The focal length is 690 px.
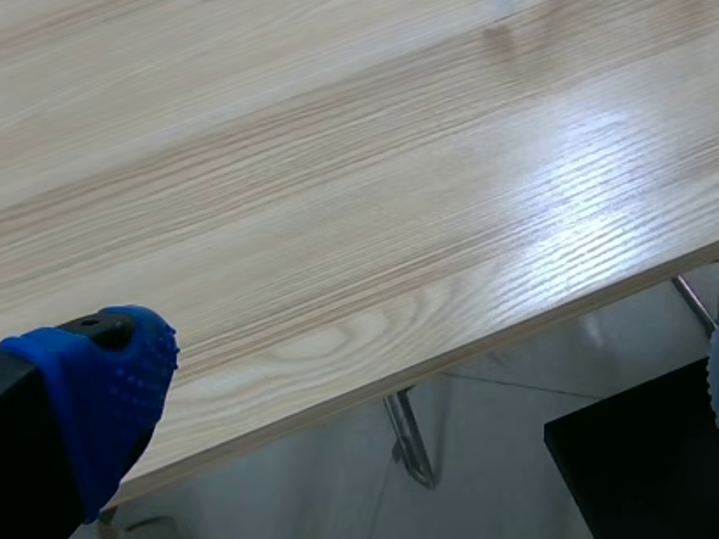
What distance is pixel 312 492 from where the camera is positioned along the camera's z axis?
3.387 ft

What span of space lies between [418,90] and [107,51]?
23.5cm

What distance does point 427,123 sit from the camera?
1.271 ft

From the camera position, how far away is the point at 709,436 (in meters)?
0.479

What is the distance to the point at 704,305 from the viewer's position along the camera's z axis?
3.510 feet

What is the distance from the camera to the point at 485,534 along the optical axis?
3.076 ft

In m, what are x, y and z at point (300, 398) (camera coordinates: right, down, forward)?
(-0.026, 0.057, 0.302)

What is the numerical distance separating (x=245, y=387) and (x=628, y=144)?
0.225 m

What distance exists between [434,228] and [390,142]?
0.068m

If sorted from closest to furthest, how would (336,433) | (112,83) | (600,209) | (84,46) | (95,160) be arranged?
(600,209) → (95,160) → (112,83) → (84,46) → (336,433)

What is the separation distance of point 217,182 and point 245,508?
775 mm

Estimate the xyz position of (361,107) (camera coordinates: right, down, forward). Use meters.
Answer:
(0.001, -0.094, 0.406)

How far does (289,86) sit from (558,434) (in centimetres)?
31.5

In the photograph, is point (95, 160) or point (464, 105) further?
point (95, 160)

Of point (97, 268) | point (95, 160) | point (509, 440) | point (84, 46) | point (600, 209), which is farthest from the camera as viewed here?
point (509, 440)

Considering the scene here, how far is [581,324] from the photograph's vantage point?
1.093 metres

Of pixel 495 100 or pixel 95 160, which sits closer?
pixel 495 100

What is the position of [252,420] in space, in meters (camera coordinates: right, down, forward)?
(-0.047, 0.066, 0.300)

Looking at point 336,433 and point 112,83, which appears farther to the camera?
point 336,433

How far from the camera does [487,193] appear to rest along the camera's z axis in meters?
0.348

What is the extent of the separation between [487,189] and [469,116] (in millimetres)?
55

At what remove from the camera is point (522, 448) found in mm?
996

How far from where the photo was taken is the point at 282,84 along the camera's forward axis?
434 millimetres
